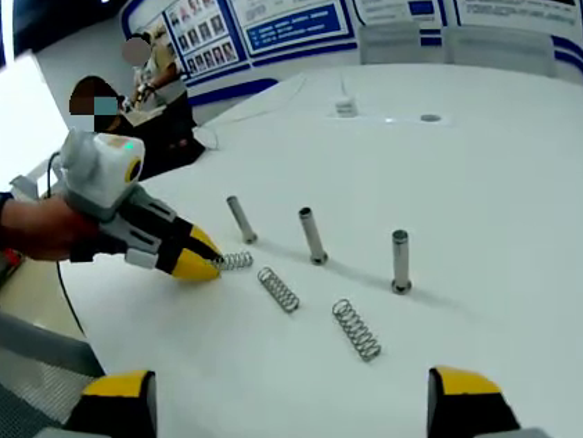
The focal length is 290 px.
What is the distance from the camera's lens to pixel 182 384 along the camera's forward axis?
202 mm

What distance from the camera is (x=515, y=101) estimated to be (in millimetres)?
463

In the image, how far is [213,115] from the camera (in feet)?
11.87

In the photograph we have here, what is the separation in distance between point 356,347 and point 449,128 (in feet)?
1.32

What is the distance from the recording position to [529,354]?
137 millimetres

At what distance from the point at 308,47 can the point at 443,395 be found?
271.4 centimetres

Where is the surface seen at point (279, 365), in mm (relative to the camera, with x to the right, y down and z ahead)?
(-10, 109, 199)

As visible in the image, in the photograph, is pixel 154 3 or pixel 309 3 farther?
pixel 154 3

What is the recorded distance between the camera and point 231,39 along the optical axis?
2.64 meters

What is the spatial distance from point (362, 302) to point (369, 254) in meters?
0.06

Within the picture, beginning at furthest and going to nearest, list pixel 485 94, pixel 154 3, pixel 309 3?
pixel 154 3 > pixel 309 3 > pixel 485 94

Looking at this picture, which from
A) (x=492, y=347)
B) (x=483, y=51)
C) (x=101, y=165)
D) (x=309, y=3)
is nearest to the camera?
(x=492, y=347)

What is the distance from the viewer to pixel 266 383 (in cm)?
18.9

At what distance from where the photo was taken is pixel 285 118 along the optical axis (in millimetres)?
667

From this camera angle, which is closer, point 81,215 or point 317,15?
point 81,215

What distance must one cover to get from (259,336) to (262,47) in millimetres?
2938

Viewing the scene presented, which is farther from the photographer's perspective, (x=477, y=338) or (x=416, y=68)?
(x=416, y=68)

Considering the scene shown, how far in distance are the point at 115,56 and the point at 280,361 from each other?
200.31 inches

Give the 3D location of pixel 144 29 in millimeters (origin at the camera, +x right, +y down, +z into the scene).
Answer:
(-2127, -2800, 3198)

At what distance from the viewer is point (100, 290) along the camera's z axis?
343 mm

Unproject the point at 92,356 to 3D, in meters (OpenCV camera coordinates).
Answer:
(-0.243, 0.162, 0.262)

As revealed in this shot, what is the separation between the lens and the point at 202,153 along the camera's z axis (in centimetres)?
64.8

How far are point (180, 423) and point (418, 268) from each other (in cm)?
23.6
